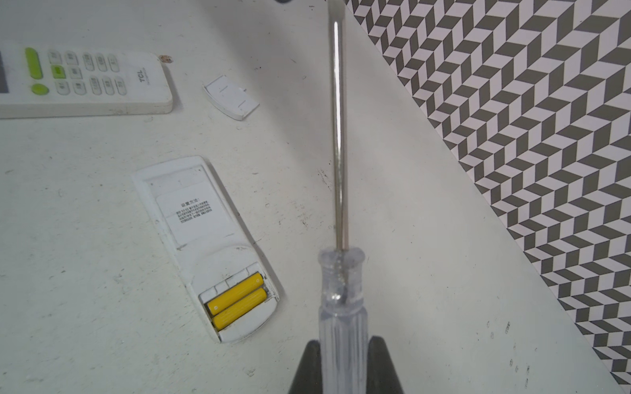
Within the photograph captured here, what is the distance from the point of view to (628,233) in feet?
1.114

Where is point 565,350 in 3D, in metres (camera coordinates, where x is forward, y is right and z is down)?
(0.369, 0.384, 0.220)

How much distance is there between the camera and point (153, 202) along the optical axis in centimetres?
21.7

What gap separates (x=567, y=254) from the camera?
40.0 cm

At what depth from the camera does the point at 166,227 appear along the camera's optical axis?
0.211 m

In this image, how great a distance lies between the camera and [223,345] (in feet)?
0.666

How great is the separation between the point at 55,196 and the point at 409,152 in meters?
0.402

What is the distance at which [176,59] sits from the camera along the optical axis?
30.3cm

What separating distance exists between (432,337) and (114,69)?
394mm

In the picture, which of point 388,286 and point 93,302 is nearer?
point 93,302

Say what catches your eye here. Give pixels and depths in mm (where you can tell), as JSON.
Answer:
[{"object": "screwdriver", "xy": [338, 129]}, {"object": "worktop", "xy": [52, 264], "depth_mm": 185}, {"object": "battery cover", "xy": [231, 95], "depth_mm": 309}, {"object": "face-up remote", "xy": [52, 80], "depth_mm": 228}, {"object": "open remote", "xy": [193, 211], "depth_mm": 225}]

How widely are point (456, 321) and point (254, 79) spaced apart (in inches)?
14.52

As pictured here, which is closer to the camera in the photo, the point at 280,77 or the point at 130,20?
the point at 130,20

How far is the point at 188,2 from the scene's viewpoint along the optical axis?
13.75 inches

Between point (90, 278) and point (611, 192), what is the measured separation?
590 mm

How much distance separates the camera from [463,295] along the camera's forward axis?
1.070 ft

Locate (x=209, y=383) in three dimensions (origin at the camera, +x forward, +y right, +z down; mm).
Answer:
(189, -74, 123)

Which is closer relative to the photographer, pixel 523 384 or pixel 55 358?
pixel 55 358
